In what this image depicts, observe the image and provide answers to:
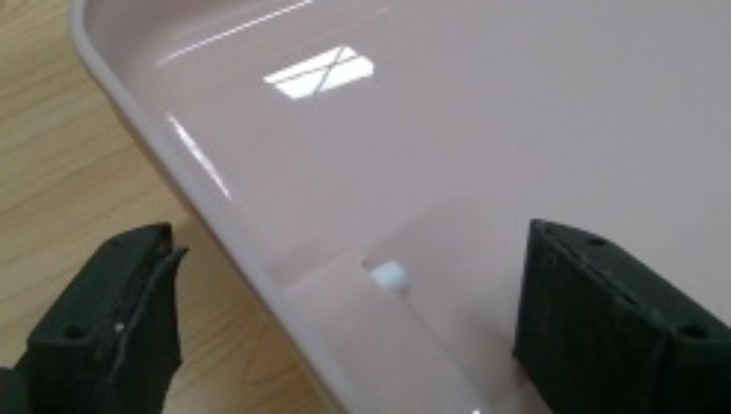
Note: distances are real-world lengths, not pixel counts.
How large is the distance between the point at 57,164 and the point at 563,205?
15.5 centimetres

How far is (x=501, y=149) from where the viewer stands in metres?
0.18

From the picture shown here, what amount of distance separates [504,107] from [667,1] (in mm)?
72

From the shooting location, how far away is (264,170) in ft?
0.54

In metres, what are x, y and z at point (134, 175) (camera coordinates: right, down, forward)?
(-0.076, -0.010, 0.205)

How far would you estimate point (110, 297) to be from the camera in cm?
7.4

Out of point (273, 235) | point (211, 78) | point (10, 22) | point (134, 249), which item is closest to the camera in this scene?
point (134, 249)

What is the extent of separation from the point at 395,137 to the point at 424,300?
0.162ft

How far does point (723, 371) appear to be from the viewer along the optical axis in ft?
0.25

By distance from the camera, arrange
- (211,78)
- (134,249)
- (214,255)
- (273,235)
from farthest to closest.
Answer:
(214,255)
(211,78)
(273,235)
(134,249)

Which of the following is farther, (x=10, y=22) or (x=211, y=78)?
(x=10, y=22)

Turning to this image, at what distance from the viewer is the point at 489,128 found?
183 mm

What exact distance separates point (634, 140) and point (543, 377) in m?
0.10

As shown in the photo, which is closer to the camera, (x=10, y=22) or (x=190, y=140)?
(x=190, y=140)

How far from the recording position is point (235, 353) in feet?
0.61

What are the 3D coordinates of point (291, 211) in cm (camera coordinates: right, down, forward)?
(-1.9, 0.1, 16.1)

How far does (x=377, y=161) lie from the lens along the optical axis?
0.565ft

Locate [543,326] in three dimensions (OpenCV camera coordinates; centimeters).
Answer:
(2.7, 1.9, 10.4)

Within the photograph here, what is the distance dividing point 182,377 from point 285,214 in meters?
0.06

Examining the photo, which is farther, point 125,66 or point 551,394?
point 125,66

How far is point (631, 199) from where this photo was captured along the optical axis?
0.18 meters

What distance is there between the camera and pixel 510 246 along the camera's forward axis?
16.5cm
